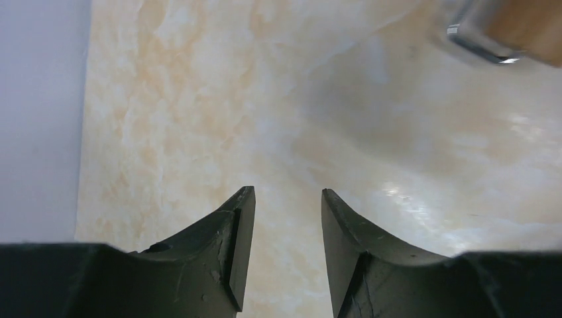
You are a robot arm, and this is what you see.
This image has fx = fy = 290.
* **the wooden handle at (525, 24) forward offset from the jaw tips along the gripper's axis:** 19 millimetres
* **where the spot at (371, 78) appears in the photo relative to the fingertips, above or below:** above
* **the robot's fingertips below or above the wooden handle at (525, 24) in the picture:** below
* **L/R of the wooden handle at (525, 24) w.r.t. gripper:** right
